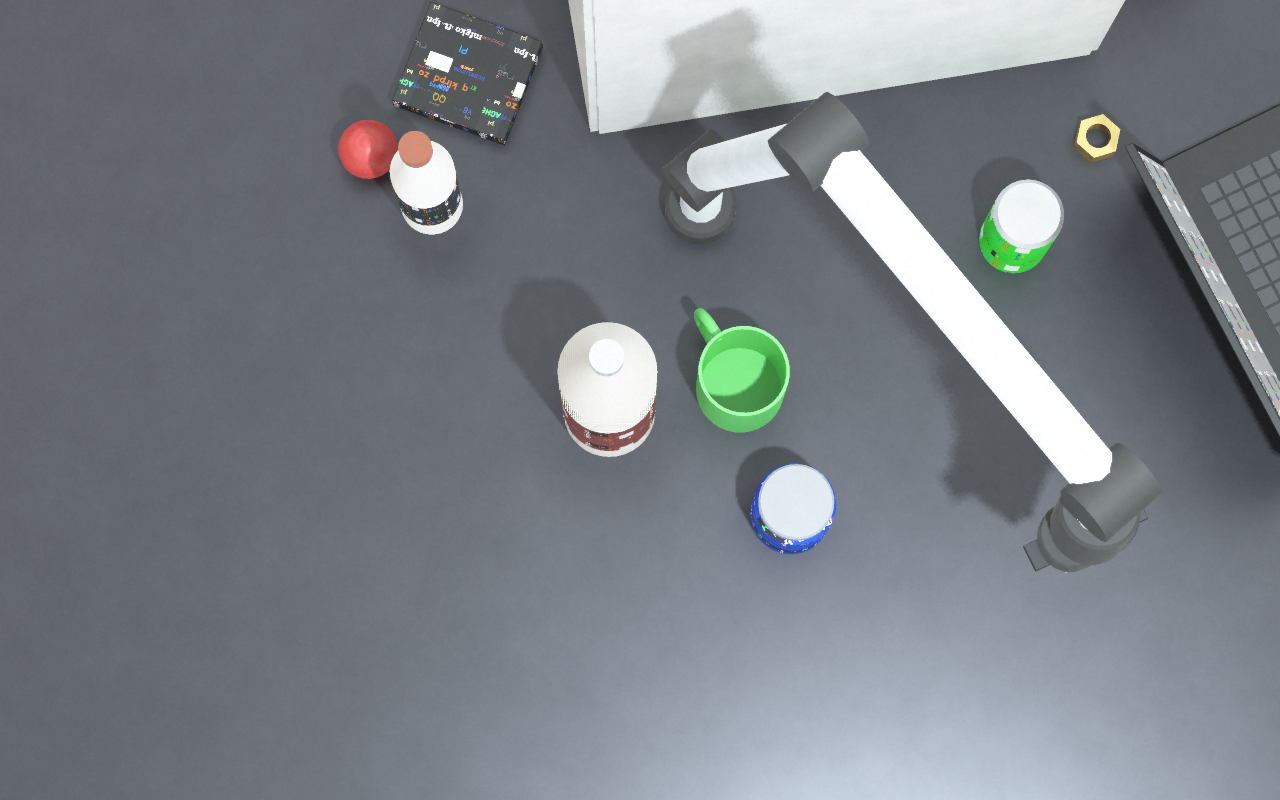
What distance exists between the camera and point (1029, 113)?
291.5cm

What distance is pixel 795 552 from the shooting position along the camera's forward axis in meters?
2.826

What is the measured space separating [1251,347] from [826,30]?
492mm

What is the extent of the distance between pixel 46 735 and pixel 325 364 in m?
0.438

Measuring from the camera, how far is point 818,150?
88.03 inches

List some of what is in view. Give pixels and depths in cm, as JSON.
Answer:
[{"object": "box", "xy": [467, 73], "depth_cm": 289.8}, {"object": "ball", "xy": [367, 149], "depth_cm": 285.0}]

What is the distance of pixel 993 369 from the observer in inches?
89.05

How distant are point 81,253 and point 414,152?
0.411 metres

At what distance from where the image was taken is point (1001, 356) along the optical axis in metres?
2.259

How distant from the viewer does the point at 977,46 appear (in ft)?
9.255

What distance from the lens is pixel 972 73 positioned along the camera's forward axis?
2.920m

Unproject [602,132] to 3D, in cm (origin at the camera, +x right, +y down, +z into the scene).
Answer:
(-3.6, -26.0, 290.7)

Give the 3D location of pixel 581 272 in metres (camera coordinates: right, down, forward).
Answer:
(-0.056, -0.123, 2.889)

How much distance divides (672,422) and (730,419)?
0.091m

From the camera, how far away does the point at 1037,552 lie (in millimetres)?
2454
